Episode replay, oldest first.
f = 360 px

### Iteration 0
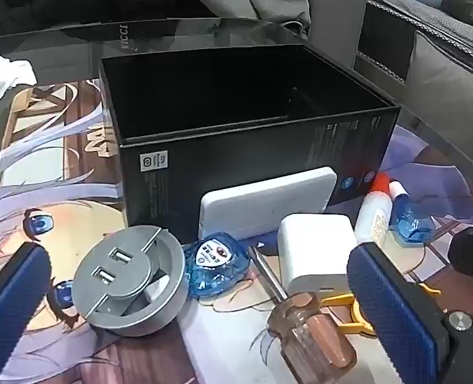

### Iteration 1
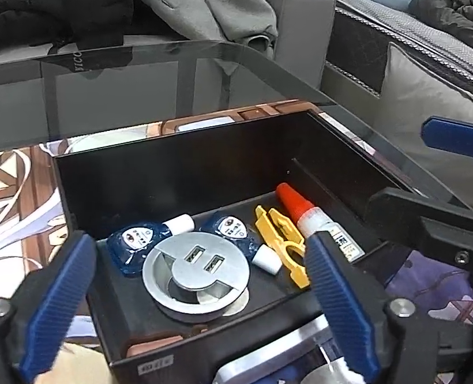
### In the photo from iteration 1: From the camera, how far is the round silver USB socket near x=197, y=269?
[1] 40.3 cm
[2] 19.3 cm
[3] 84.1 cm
[2]

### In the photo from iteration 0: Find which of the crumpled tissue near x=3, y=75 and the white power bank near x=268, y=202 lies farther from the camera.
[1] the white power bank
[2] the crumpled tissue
[2]

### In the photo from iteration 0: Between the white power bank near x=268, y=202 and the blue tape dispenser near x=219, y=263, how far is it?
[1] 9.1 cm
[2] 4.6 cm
[2]

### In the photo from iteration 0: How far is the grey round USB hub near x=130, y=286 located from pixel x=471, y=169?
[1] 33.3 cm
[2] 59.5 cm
[1]

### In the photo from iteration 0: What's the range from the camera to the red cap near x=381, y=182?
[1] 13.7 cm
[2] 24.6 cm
[2]

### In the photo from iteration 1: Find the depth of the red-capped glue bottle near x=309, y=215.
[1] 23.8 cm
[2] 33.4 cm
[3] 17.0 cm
[1]

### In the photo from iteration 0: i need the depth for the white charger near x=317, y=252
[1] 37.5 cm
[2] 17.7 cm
[2]

